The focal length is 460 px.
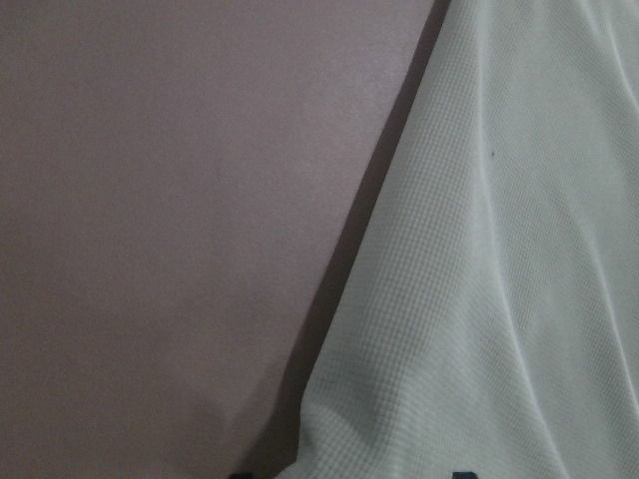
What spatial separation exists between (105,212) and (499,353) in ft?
0.56

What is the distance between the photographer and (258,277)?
172 millimetres

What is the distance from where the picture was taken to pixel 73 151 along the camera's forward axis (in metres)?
0.15

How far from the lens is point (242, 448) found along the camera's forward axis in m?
0.16

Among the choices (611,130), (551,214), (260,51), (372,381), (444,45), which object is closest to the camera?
(372,381)

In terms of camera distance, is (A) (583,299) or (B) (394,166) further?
(A) (583,299)

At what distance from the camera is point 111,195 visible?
0.15 m

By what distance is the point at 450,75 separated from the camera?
21.1 centimetres

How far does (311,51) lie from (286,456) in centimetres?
16.1

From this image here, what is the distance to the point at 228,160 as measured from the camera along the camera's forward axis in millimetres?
172

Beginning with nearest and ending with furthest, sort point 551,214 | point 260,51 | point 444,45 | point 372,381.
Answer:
1. point 372,381
2. point 260,51
3. point 444,45
4. point 551,214

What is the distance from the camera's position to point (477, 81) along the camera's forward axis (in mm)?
215

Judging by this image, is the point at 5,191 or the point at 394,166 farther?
the point at 394,166

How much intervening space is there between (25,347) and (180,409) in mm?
50

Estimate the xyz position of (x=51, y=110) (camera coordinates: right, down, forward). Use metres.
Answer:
(-0.085, -0.042, 0.147)

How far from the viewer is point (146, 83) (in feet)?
0.53

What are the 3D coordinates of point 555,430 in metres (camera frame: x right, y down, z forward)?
(0.117, 0.094, 0.230)

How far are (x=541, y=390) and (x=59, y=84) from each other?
0.795 feet

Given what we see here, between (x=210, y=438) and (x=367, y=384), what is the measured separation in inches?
2.23

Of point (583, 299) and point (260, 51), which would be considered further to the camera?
point (583, 299)

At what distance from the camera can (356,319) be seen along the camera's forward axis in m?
0.17

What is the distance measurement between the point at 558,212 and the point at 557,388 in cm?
9.3

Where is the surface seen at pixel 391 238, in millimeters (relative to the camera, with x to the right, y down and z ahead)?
(28, -2, 181)
